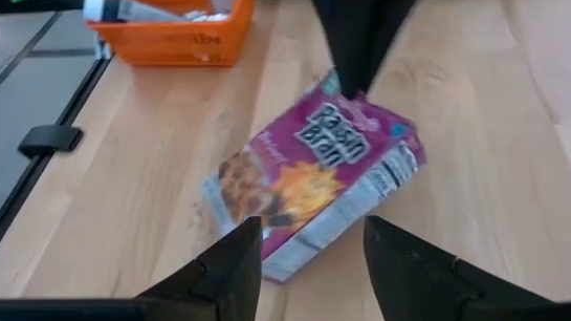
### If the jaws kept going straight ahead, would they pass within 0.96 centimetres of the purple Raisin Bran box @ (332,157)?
nope

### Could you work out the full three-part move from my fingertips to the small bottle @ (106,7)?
left: 17.3 centimetres, up: 8.8 centimetres, forward: 25.2 centimetres

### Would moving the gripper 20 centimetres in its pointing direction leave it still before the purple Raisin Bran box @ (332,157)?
nope

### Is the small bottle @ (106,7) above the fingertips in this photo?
yep

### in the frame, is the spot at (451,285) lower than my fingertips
yep

